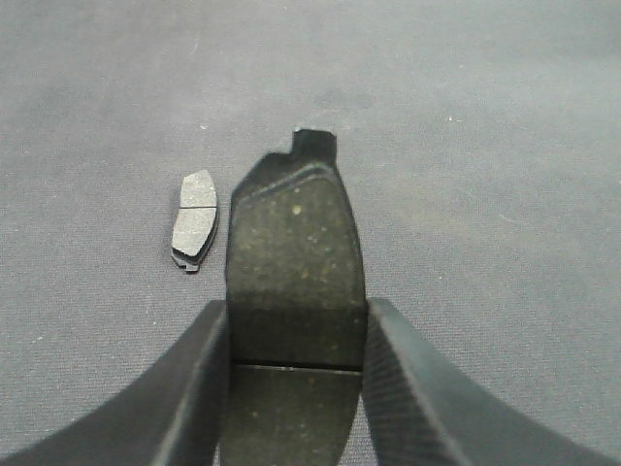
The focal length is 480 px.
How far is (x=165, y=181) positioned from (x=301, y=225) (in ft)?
1.235

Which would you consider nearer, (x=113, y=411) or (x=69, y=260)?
(x=113, y=411)

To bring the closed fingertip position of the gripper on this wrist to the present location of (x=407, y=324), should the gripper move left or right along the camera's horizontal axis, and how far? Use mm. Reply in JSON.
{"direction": "right", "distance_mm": 23}

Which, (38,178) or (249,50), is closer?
(38,178)

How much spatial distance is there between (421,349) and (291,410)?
44 millimetres

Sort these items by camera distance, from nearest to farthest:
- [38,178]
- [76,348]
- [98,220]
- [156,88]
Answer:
[76,348]
[98,220]
[38,178]
[156,88]

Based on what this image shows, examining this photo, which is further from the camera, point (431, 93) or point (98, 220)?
point (431, 93)

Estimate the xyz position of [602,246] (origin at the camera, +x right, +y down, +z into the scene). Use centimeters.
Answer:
(26.9, 3.1, 43.0)

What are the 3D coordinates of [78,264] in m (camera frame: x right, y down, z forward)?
(-0.181, 0.044, 0.397)

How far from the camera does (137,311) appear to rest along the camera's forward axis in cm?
37.1

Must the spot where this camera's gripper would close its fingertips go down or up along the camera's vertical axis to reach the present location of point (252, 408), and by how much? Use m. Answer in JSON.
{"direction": "down", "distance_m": 0.019}

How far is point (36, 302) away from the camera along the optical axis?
0.372 metres

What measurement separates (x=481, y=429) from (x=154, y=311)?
1.104ft

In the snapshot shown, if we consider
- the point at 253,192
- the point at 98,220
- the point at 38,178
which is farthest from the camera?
the point at 38,178

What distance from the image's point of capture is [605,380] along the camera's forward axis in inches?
13.63

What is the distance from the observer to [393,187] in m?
0.471

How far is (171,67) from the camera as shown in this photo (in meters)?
0.602

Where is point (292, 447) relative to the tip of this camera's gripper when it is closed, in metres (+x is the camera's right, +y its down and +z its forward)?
(-0.002, 0.029, 0.002)

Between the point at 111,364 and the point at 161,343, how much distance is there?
0.036 m

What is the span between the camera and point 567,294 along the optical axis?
39.4 cm

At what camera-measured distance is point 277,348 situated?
116 mm

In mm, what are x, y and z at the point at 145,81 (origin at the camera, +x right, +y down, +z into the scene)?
(-185, -157, 579)

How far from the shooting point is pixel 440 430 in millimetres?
68

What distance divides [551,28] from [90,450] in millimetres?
823

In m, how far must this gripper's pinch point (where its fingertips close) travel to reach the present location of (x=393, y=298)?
0.278

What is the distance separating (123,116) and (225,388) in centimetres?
48.1

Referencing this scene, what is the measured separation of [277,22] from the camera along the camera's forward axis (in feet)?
2.275
